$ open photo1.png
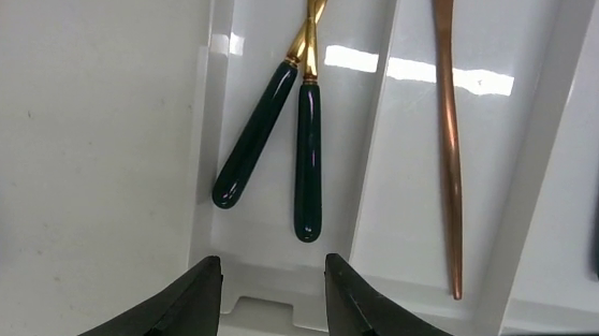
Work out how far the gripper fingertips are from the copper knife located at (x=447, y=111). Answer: 12.9 cm
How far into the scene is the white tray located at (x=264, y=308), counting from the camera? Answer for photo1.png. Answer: 23.9 cm
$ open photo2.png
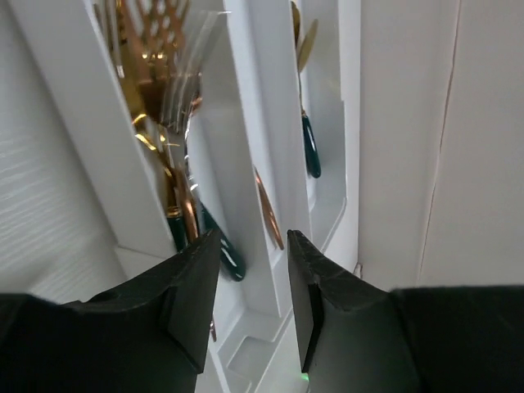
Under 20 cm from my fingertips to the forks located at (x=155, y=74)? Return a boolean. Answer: true
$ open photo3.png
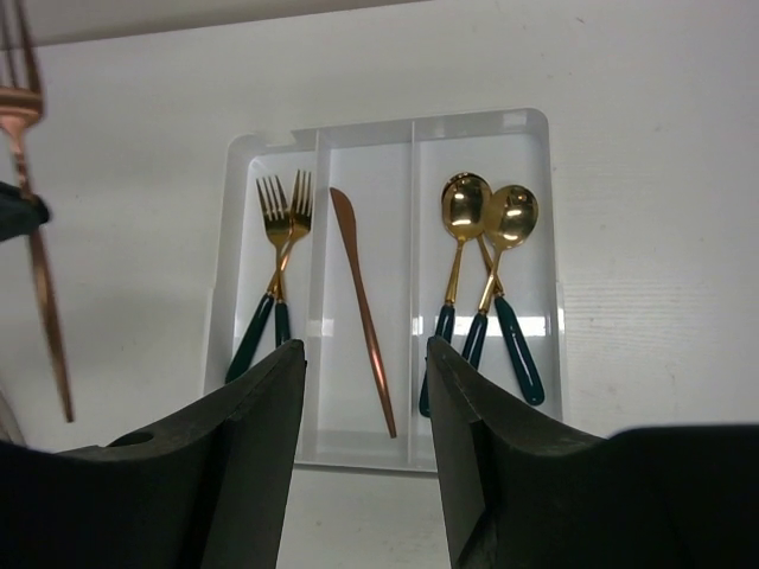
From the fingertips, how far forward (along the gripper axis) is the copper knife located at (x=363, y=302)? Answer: 15.2 cm
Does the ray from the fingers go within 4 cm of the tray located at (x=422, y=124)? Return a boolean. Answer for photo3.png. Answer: false
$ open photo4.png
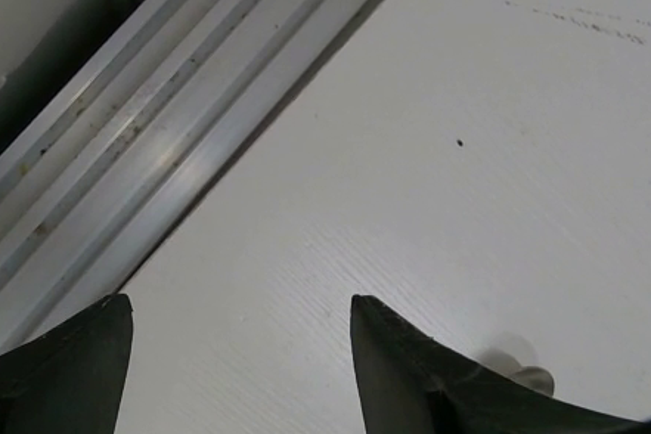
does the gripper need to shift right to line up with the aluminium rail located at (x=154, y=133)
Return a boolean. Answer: false
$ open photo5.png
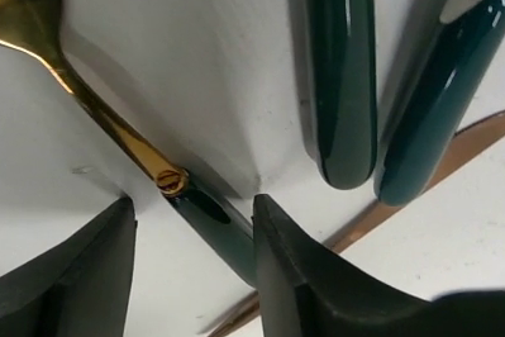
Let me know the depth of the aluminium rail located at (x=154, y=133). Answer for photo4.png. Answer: 35.2 cm
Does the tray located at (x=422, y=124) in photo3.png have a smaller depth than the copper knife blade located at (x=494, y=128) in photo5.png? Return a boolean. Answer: false
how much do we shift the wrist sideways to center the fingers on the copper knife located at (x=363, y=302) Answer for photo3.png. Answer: 0.9 cm to the left
